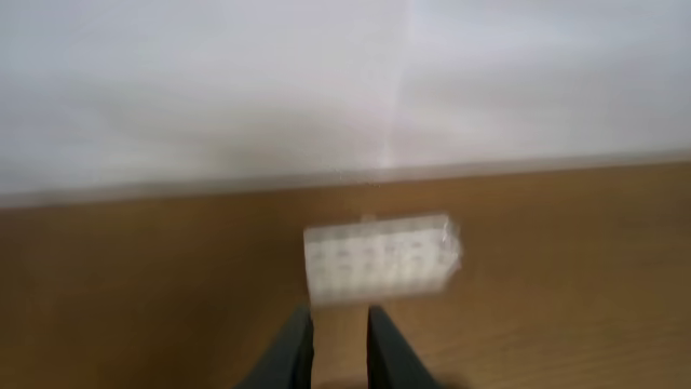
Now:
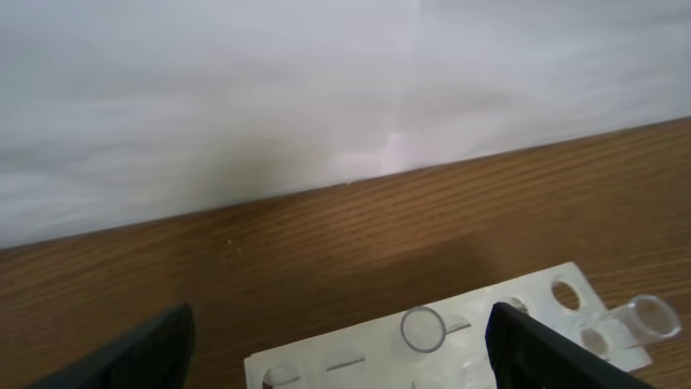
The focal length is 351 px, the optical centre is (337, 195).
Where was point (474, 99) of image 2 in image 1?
[436, 139]
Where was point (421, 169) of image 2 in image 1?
[406, 172]
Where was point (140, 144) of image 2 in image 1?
[260, 141]
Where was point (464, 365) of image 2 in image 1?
[390, 253]
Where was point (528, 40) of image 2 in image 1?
[464, 113]
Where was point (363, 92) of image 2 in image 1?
[373, 129]
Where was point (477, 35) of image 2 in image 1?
[434, 109]
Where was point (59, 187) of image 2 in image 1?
[216, 156]
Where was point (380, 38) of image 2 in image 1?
[383, 107]
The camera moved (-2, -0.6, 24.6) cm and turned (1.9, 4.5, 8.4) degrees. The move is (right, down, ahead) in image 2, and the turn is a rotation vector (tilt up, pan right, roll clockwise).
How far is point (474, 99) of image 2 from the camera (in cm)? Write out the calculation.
Match in image 1: (436, 139)
Lens distortion: small
Without the rotation = (436, 139) rotated by (-1.9, -4.5, -8.4) degrees = (398, 140)
Disparity in x = 398 - 474 = -76 px
Pixels from centre = 398 - 337 = 61 px
Depth = (focal length * move right - pixels from centre * move ahead) / disparity = (351 * (-2) - 61 * 24.6) / (-76) = (-702 - 1500.6) / (-76) = -2202.6 / (-76) = 29.0 cm
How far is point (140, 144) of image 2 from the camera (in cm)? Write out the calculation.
Match in image 1: (260, 141)
Lens distortion: small
Without the rotation = (260, 141) rotated by (-1.9, -4.5, -8.4) degrees = (225, 166)
Disparity in x = 225 - 140 = 85 px
Pixels from centre = 225 - 337 = -112 px
Depth = (focal length * move right - pixels from centre * move ahead) / disparity = (351 * (-2) - (-112) * 24.6) / 85 = (-702 - (-2755.2)) / 85 = 2053.2 / 85 = 24.2 cm
